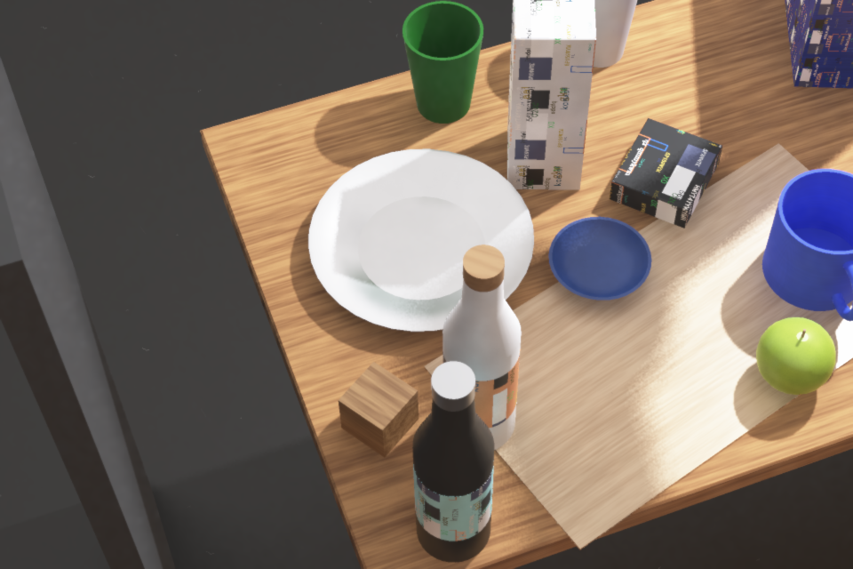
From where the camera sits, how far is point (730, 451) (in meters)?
1.284

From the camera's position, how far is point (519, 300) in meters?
1.373

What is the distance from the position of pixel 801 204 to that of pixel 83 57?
138.5 cm

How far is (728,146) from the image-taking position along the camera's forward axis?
1468 mm

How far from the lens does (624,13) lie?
4.798 feet

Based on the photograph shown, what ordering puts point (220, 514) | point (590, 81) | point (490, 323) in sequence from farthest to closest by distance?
point (220, 514), point (590, 81), point (490, 323)

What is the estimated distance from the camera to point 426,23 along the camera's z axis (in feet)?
4.767

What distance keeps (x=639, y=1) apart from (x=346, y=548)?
1.039m

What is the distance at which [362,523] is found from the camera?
1252 millimetres

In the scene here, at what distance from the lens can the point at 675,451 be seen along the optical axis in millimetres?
1282

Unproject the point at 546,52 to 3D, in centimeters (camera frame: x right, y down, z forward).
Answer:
(9.9, -19.3, 128.9)

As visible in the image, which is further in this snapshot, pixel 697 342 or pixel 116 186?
pixel 116 186

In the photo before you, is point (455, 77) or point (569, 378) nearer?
point (569, 378)

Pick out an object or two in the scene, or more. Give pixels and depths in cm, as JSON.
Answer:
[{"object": "box", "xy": [665, 172], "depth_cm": 141.3}, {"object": "bottle", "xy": [453, 469], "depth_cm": 111.1}]

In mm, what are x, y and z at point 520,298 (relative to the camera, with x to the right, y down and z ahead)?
(83, 12, 1374)

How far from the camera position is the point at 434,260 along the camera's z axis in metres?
1.394

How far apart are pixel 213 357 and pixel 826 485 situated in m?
0.823

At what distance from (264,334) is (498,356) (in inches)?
39.01
